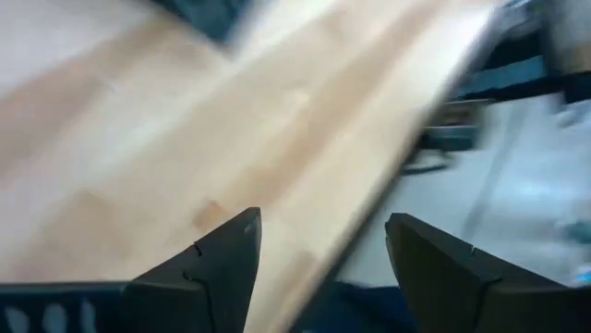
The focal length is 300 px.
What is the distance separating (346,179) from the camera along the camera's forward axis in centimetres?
24.9

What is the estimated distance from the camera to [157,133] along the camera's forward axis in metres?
0.157

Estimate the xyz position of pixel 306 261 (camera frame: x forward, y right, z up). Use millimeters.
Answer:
(228, 6, -70)

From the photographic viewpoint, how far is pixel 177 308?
0.046 metres

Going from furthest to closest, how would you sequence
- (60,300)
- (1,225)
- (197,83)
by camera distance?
1. (197,83)
2. (1,225)
3. (60,300)

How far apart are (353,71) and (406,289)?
0.194 meters

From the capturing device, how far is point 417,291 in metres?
0.084

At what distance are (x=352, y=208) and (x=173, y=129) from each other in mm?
158

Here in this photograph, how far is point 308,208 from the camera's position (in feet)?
0.743

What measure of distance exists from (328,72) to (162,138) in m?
0.132

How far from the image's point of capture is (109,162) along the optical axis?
14.4 cm

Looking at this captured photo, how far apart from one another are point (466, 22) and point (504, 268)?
377 millimetres

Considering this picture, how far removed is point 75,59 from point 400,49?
0.254m

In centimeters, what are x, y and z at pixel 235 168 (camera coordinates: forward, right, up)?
(18.7, -3.9, 0.0)

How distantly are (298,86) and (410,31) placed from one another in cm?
15.2

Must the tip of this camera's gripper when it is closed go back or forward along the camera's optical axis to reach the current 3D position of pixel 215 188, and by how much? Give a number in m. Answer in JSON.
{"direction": "forward", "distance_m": 0.070}

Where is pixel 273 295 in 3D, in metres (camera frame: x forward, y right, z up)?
(0.211, -0.017, -0.089)

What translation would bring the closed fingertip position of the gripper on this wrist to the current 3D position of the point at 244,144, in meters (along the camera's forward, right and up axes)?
(0.080, -0.044, 0.035)

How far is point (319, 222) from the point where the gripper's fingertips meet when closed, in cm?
12.7

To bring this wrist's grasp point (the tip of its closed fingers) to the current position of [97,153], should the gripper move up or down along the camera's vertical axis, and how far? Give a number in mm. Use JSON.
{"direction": "up", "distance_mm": 27}

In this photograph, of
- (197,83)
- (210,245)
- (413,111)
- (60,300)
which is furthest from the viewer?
(413,111)

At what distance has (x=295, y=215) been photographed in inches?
8.63

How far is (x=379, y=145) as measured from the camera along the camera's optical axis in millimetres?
271

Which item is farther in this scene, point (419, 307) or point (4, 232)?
point (4, 232)

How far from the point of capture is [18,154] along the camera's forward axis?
12.4cm

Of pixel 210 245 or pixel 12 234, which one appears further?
pixel 12 234

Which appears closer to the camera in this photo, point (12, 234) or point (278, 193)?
point (12, 234)
